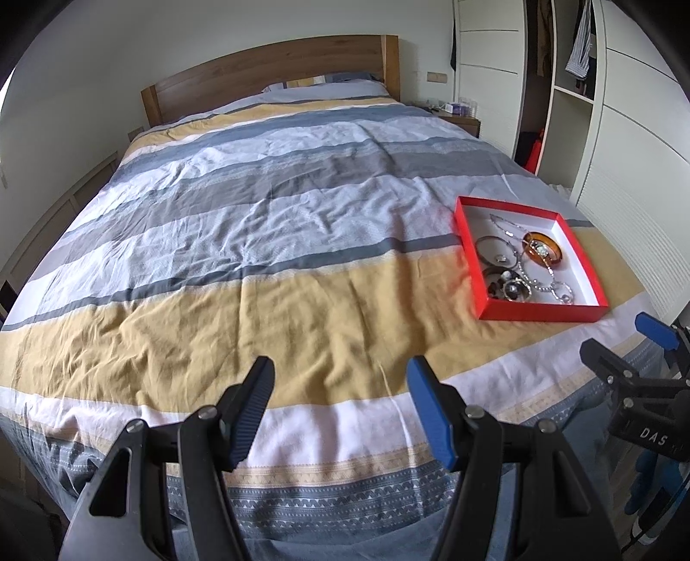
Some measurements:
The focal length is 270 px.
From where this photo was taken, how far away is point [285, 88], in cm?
130.9
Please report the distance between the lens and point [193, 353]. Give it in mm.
258
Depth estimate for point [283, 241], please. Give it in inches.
14.9
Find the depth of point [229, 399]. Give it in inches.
3.2
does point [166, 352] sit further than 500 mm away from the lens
no
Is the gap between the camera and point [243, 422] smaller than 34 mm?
no
